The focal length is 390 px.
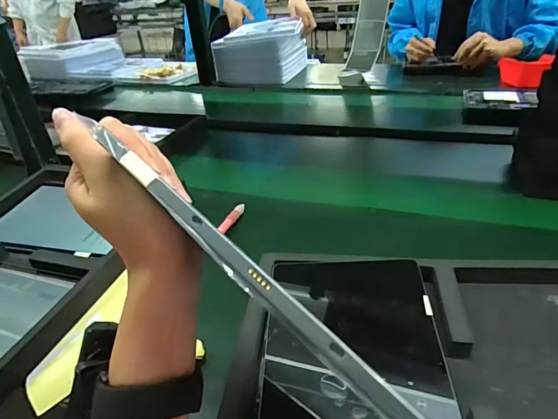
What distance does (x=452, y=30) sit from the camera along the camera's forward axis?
144.5 cm

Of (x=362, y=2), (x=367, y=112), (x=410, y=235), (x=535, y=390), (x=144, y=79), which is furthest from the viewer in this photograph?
(x=144, y=79)

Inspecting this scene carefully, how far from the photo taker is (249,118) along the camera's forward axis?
1.363m

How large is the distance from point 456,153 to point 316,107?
0.485 m

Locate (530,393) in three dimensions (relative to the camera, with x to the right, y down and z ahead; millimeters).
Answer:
(221, 161, 343)

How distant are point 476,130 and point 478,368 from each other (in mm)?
866

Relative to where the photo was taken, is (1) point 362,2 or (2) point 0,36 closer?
(2) point 0,36

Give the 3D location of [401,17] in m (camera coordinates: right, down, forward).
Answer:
(0.504, -0.787, 1.603)

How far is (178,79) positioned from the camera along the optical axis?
1556 millimetres

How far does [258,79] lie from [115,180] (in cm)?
122.4

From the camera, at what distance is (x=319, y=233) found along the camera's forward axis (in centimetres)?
60.0

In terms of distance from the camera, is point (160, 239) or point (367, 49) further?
point (367, 49)

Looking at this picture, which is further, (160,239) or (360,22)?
(360,22)

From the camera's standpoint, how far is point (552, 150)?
0.653 metres

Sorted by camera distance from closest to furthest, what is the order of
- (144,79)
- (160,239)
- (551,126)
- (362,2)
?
(160,239) → (551,126) → (362,2) → (144,79)

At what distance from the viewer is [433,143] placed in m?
1.160

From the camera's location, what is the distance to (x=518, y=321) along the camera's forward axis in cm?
39.7

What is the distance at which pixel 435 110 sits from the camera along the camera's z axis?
113.3 cm

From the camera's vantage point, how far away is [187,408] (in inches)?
9.24

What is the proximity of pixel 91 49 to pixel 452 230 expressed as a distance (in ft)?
6.035

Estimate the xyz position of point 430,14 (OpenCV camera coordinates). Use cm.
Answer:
(56.8, -73.2, 146.4)

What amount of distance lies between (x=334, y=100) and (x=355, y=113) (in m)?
0.090

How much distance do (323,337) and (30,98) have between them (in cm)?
79.9
